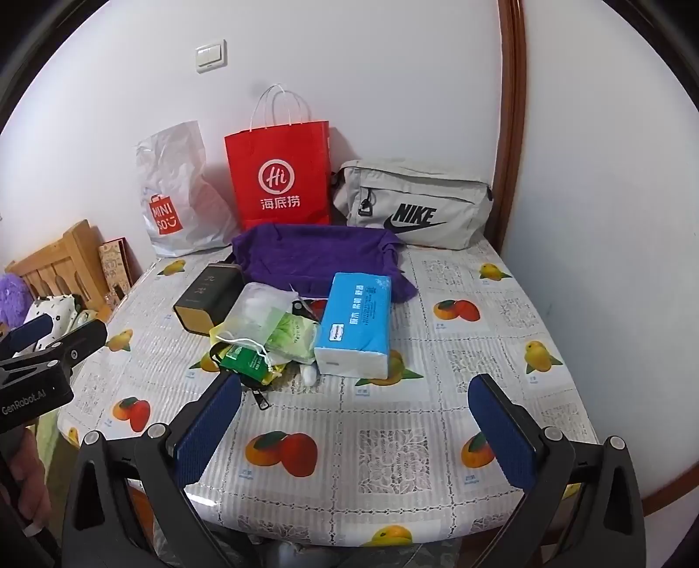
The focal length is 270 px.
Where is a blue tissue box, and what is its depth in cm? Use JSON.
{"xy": [353, 338], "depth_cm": 32.0}
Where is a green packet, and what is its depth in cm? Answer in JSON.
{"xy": [241, 359], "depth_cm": 30.0}
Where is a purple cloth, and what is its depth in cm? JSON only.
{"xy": [302, 257], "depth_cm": 56.5}
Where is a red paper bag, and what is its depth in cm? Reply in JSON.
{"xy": [280, 166], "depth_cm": 54.2}
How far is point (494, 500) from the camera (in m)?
0.199
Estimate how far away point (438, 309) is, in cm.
44.1
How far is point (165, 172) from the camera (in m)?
0.439
